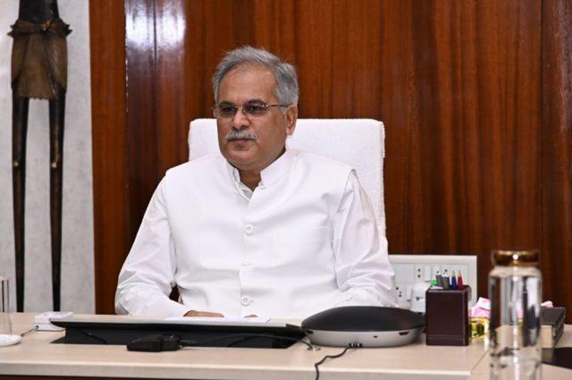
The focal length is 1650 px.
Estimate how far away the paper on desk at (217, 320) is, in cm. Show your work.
Opposite edges: (164, 320), (269, 320)
Actual span across the view ≈ 17.4 cm
Span in pixels = 269 − 164 = 105 px
Depth = focal length × actual span ÷ span in pixels = 1650 × 17.4 ÷ 105 = 273.4 cm
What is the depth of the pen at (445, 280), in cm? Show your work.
Opposite edges: (446, 268), (446, 289)
Actual span across the view ≈ 3.4 cm
Span in pixels = 289 − 268 = 21 px
Depth = focal length × actual span ÷ span in pixels = 1650 × 3.4 ÷ 21 = 267.1 cm
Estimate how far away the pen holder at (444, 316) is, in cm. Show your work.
Opposite edges: (447, 289), (447, 345)
Actual span across the view ≈ 9.2 cm
Span in pixels = 345 − 289 = 56 px
Depth = focal length × actual span ÷ span in pixels = 1650 × 9.2 ÷ 56 = 271.1 cm
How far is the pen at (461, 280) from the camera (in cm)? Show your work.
Opposite edges: (459, 271), (462, 289)
Actual span across the view ≈ 3.0 cm
Span in pixels = √((462 − 459)² + (289 − 271)²) = 18 px
Depth = focal length × actual span ÷ span in pixels = 1650 × 3.0 ÷ 18 = 275.0 cm
